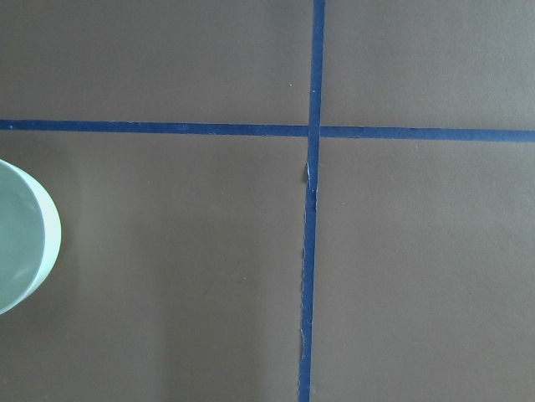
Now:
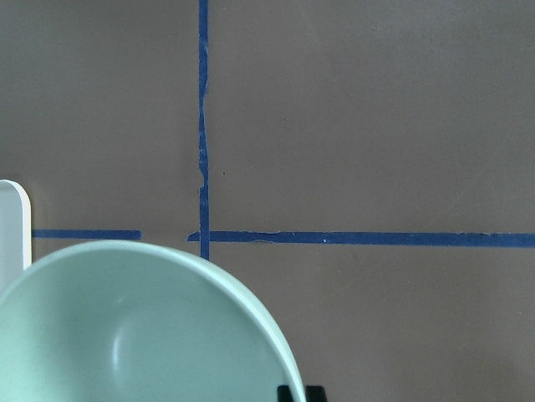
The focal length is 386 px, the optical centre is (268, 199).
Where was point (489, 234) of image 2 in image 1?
[132, 123]
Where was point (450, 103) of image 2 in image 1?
[112, 20]
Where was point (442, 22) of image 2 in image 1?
out of view
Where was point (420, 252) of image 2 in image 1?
[84, 136]
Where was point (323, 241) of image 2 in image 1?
[10, 128]
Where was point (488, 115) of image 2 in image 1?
[138, 32]
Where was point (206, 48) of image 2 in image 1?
out of view
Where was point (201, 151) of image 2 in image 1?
out of view
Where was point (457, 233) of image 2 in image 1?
[111, 121]
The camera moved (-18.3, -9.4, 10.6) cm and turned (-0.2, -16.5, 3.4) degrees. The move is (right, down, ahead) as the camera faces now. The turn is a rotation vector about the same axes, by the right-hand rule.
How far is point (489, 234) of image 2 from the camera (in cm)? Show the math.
In image 1: (132, 123)
Lens distortion: small
Corrected for the turn = (132, 123) rotated by (0.2, 16.5, -3.4) degrees = (244, 131)
Disparity in x = 244 - 489 = -245 px
Pixels from centre = 244 - 268 = -24 px
Depth = (focal length × move right - pixels from centre × move ahead) / disparity = (386 × (-18.3) - (-24) × 10.6) / (-245) = (-7063.8 - (-254.4)) / (-245) = -6809.4 / (-245) = 27.8 cm
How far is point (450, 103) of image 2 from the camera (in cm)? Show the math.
In image 1: (112, 20)
Lens distortion: small
Corrected for the turn = (112, 20) rotated by (0.2, 16.5, -3.4) degrees = (221, 37)
Disparity in x = 221 - 450 = -229 px
Pixels from centre = 221 - 268 = -47 px
Depth = (focal length × move right - pixels from centre × move ahead) / disparity = (386 × (-18.3) - (-47) × 10.6) / (-229) = (-7063.8 - (-498.2)) / (-229) = -6565.6 / (-229) = 28.7 cm
